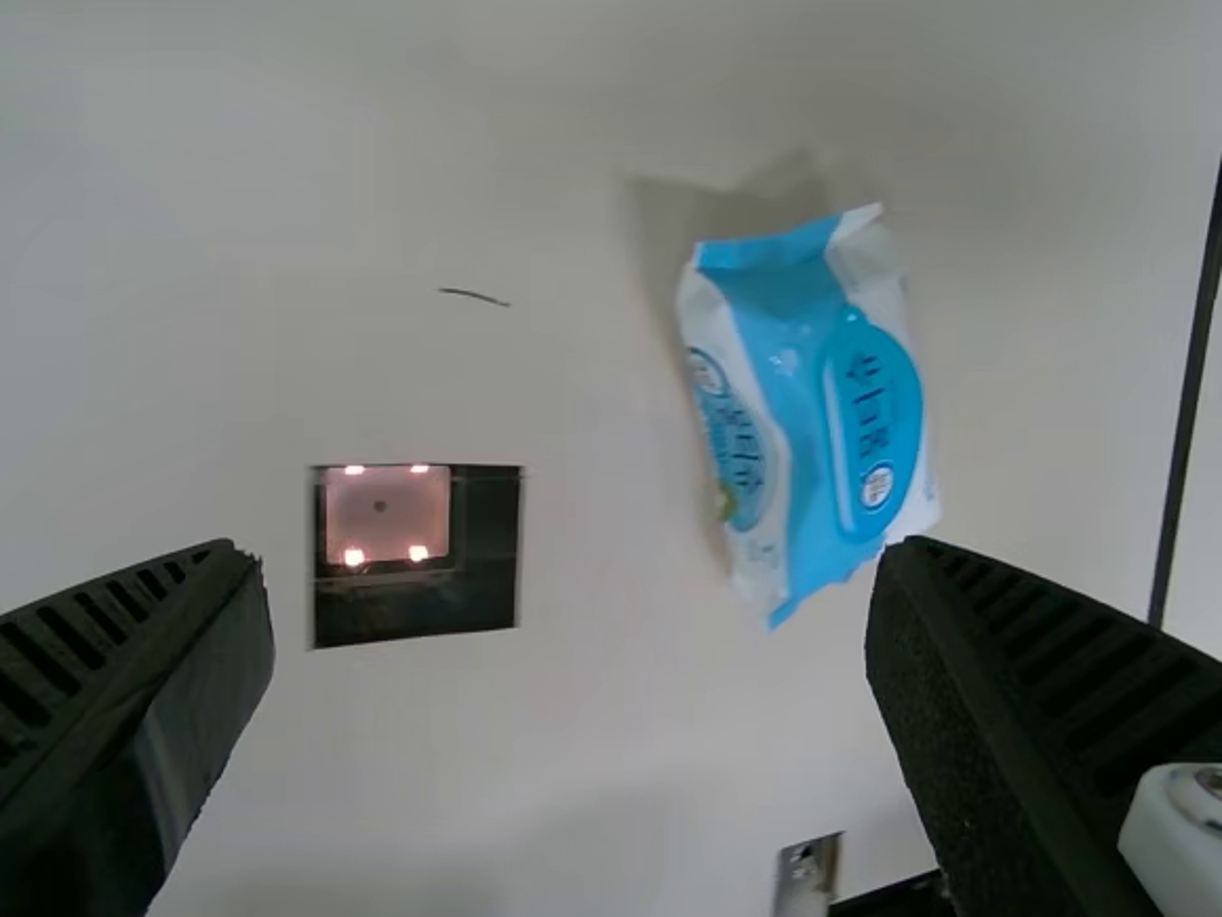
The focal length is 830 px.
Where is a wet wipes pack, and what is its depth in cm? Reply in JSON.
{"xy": [807, 391], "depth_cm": 26.9}
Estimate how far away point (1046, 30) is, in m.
0.367
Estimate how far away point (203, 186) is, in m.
0.233
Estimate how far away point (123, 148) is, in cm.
22.3
